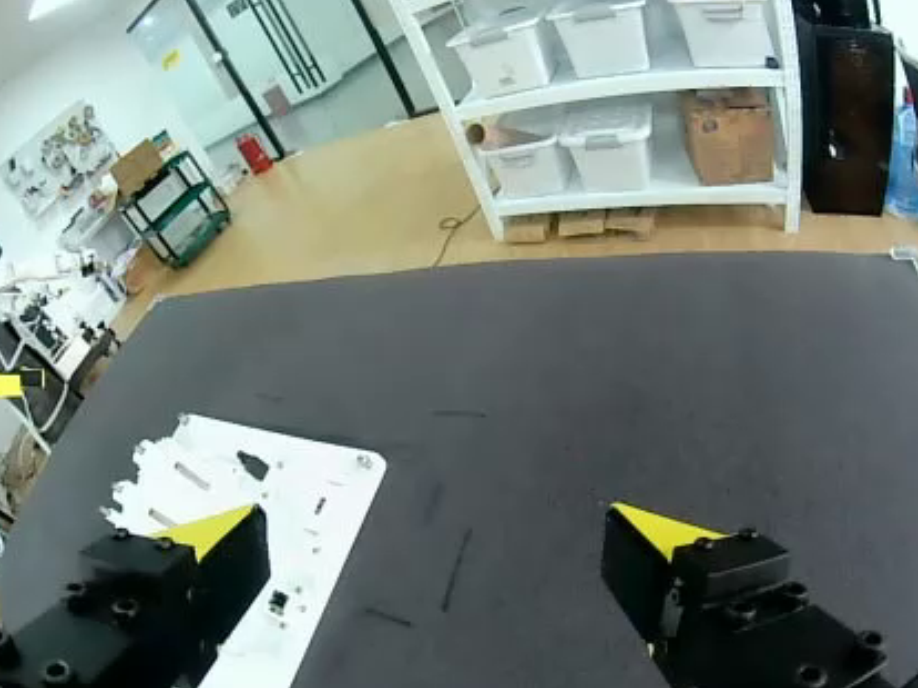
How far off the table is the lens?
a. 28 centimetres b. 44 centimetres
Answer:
a. 28 centimetres
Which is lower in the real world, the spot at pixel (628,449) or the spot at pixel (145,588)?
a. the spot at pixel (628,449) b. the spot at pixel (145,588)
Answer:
a. the spot at pixel (628,449)
